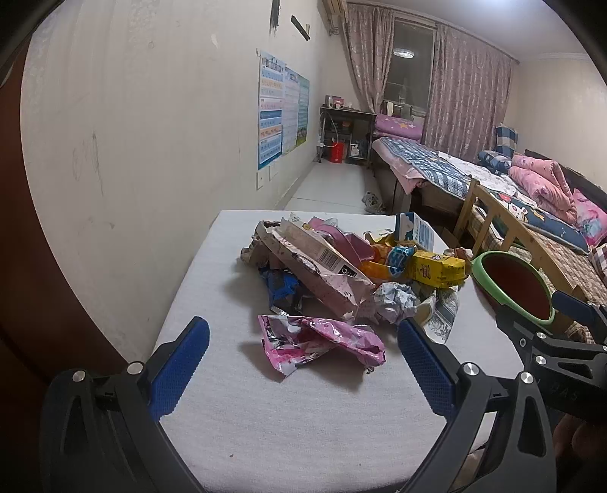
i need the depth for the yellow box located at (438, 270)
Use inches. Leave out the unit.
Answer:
10.8
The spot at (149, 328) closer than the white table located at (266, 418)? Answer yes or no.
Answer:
No.
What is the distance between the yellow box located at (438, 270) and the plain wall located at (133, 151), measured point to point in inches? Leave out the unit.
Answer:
23.2
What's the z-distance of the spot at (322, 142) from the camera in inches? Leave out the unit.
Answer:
107.9
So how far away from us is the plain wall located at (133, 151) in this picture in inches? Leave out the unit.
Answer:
13.9
